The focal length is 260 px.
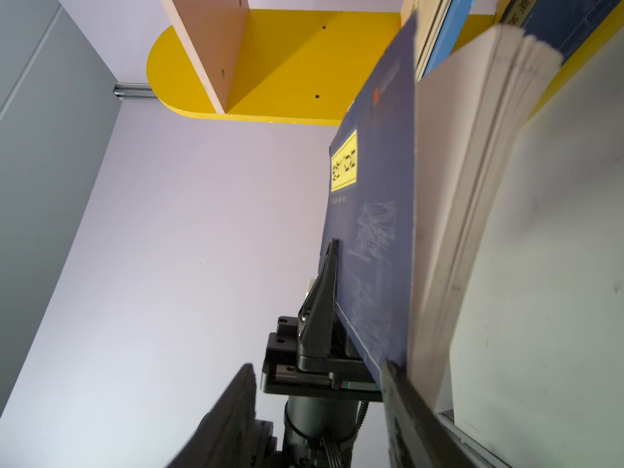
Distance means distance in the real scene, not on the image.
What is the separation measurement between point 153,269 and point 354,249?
66.4cm

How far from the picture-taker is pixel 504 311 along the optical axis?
1.143 ft

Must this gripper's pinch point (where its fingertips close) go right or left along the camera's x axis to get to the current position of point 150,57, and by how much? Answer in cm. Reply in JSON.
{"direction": "left", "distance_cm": 24.9}

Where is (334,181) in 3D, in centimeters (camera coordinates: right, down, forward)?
(2.1, -4.6, 24.5)

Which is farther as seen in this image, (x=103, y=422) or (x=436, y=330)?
(x=103, y=422)

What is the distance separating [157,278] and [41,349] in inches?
11.59

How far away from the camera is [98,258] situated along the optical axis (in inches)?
26.97

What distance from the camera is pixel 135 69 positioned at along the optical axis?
30.21 inches

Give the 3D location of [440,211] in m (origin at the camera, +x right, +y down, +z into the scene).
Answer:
(0.041, -0.007, 0.084)

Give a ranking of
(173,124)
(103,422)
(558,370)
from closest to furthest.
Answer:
(558,370) → (103,422) → (173,124)

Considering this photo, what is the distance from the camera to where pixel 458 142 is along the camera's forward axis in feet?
0.26

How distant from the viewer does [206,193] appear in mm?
717

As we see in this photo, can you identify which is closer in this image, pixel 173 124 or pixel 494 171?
pixel 494 171

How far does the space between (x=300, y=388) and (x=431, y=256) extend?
0.16m

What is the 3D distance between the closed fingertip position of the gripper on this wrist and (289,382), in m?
0.12

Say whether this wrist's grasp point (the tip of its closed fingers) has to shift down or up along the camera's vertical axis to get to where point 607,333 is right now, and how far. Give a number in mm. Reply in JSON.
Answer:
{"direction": "down", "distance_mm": 30}

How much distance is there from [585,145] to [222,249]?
25.92 inches

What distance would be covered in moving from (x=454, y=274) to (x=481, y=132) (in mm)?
42

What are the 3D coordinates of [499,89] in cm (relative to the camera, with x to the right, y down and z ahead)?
(5.5, -4.0, 7.5)

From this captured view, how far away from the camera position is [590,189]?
0.782 ft

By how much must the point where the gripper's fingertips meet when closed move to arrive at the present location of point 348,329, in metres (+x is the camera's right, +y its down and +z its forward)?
(0.021, 0.008, 0.071)

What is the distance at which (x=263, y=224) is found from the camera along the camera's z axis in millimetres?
682

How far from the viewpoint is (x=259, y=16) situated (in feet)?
1.37

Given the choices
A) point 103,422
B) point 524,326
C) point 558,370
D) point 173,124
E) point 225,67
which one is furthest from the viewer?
point 173,124

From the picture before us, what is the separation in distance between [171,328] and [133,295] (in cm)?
12.8

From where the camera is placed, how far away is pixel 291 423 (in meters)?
0.22

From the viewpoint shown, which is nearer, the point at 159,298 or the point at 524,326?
the point at 524,326
